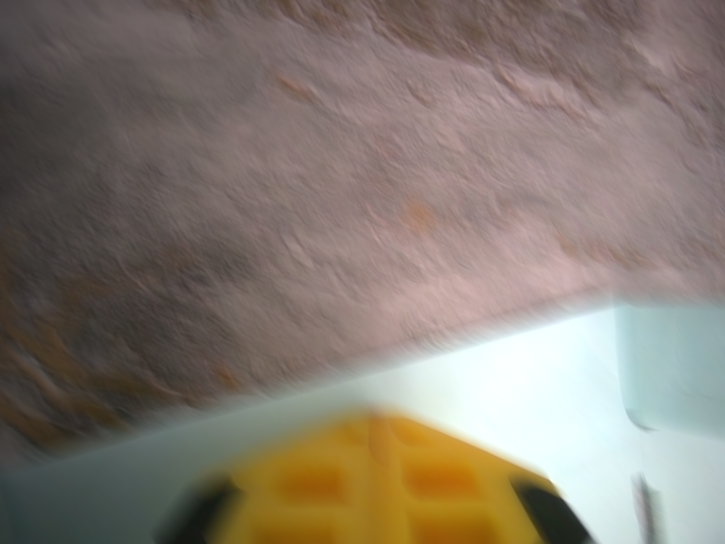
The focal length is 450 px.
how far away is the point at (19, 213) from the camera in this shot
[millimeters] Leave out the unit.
73
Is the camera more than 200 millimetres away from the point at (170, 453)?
Nope
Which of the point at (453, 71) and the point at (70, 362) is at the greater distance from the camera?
point at (453, 71)
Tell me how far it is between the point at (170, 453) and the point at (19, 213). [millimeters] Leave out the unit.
49
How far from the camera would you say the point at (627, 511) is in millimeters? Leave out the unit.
128
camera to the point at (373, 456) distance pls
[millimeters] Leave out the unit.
71
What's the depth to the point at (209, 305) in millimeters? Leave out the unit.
84
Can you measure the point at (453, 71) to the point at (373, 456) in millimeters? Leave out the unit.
89
